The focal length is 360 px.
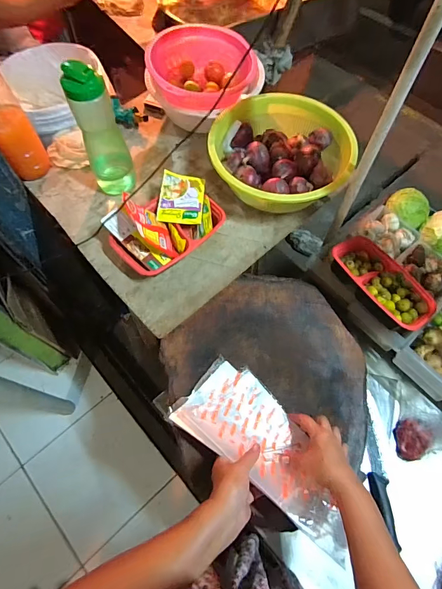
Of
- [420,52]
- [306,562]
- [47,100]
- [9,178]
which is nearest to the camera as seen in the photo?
[420,52]

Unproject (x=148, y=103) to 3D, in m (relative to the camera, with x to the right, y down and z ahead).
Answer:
(-0.183, -0.486, 0.911)

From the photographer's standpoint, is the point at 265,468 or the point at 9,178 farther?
the point at 9,178

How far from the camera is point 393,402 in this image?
0.747 meters

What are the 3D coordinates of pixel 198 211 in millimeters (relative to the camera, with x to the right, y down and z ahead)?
(-46, -170, 731)

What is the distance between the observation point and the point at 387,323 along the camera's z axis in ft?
2.216

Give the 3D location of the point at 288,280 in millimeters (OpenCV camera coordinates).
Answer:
(144, -31, 767)

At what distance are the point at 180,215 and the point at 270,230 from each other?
0.629ft

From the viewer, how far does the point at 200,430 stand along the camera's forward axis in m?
0.591

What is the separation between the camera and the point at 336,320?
72.1 cm

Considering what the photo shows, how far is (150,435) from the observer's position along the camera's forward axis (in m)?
1.335

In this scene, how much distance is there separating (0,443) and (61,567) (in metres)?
0.462

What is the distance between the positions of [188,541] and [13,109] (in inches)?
32.29

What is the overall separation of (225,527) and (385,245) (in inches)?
26.11

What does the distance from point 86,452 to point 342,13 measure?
1.657 metres

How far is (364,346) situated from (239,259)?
354 mm

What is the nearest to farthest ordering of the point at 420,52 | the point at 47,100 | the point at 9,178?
the point at 420,52
the point at 9,178
the point at 47,100

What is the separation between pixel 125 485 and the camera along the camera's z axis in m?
1.247

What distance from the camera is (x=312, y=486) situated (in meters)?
0.515

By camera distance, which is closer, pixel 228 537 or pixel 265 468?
pixel 228 537

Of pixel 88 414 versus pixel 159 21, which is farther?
pixel 88 414

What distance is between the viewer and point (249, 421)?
628 millimetres

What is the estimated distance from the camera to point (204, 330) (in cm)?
69.8
